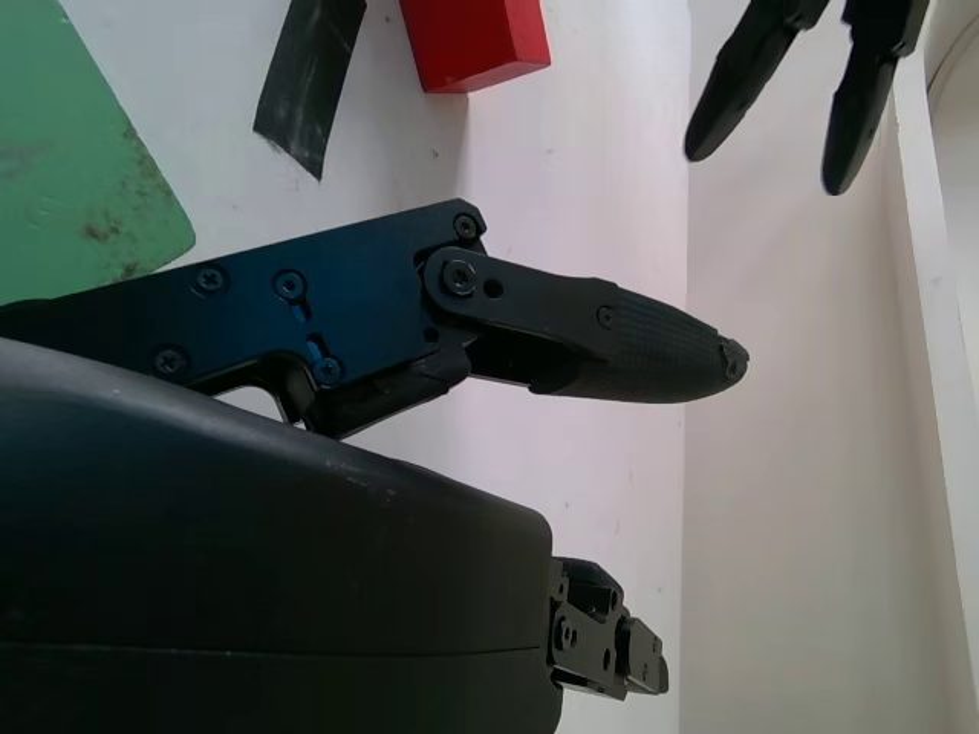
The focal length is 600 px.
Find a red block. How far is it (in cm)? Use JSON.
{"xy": [470, 38], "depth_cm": 23.9}
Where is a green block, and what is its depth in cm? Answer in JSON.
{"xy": [77, 152], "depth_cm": 9.5}
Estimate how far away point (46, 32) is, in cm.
9.3
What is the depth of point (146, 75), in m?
0.154
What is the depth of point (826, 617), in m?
0.752
